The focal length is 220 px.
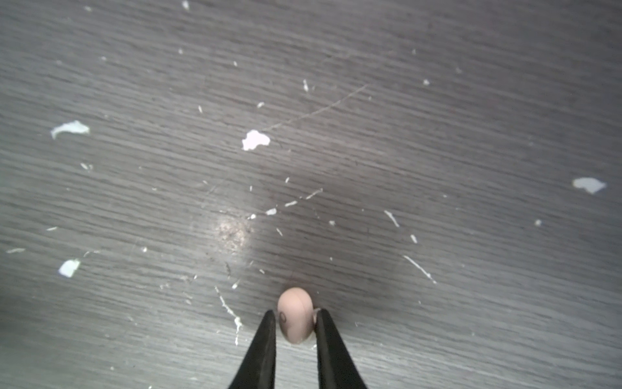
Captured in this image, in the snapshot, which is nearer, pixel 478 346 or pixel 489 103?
pixel 489 103

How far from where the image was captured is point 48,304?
108mm

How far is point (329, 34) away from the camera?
3.09 inches

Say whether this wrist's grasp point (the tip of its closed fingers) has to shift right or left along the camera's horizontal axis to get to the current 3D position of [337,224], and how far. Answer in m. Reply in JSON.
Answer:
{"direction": "right", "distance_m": 0.018}

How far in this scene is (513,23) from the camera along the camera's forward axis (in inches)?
3.01

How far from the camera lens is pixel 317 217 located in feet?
0.31

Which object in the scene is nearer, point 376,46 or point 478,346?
point 376,46

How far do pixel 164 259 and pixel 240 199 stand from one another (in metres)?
0.04

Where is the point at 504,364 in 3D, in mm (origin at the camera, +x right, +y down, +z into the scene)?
(104, 79, 109)

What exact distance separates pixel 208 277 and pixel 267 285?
28 mm

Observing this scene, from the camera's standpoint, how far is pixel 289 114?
0.09m

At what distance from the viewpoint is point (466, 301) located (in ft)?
0.33

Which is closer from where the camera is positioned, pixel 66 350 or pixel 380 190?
pixel 380 190

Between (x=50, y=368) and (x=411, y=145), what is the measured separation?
21.1 cm

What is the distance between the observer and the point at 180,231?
97 millimetres

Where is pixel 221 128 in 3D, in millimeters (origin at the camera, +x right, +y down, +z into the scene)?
(-31, -25, 87)

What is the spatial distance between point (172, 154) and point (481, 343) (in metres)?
0.17

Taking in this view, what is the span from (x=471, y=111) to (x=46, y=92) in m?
0.17

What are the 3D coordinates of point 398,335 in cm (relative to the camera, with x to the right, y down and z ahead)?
(4.9, 6.4, 10.6)

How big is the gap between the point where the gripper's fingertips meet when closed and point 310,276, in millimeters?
18

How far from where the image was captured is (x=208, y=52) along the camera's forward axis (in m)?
0.08

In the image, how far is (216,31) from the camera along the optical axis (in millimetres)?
79

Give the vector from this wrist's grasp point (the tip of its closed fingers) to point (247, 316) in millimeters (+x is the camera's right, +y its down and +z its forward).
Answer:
(-24, 4, 12)

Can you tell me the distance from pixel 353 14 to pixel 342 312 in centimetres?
11.6

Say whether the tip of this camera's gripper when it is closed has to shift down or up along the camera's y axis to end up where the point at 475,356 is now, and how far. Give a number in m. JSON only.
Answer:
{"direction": "down", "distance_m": 0.024}
